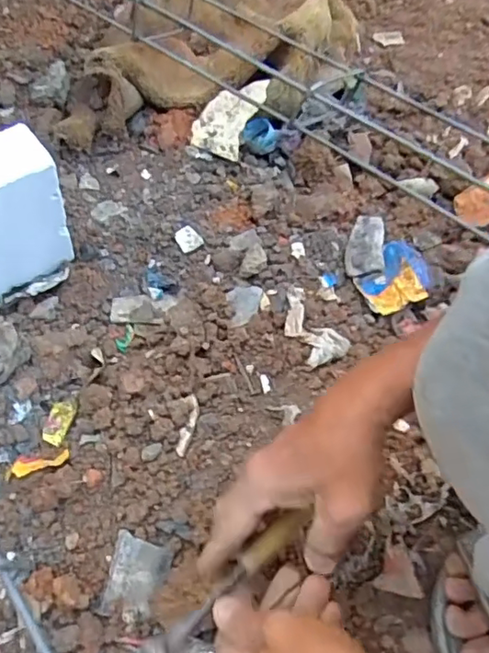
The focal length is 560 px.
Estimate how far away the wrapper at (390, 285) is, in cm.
74.6
